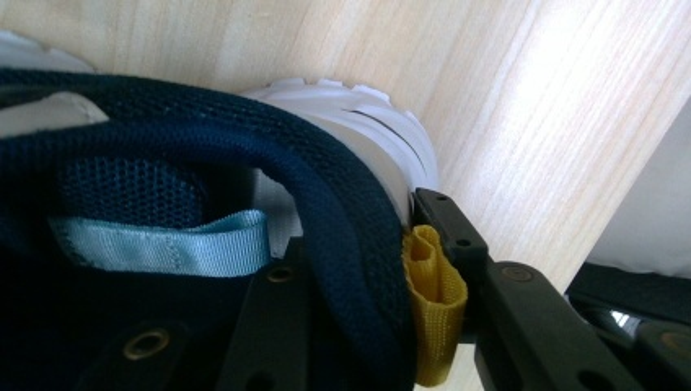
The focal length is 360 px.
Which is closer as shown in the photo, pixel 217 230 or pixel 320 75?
pixel 217 230

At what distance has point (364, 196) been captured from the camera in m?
0.076

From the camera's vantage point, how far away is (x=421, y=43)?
0.138 meters

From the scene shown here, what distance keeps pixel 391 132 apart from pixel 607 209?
119mm

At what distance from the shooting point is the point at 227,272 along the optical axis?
0.307 feet

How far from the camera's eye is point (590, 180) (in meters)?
0.161

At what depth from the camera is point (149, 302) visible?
0.094 metres

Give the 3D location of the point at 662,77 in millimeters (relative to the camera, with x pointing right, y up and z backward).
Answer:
(135, 51, -150)

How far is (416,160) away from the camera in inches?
5.06

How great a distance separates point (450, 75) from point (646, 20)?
3.31 inches

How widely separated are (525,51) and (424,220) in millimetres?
96

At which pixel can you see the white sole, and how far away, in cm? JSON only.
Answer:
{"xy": [351, 114], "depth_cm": 11.9}

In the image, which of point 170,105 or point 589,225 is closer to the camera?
point 170,105

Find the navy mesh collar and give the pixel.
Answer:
[343,220]

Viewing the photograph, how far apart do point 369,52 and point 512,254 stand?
117mm

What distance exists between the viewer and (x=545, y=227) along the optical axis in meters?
0.168

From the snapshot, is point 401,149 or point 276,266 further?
point 401,149

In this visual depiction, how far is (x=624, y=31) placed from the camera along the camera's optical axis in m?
0.145

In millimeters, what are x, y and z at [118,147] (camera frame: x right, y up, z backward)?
(-48, 10, -73)
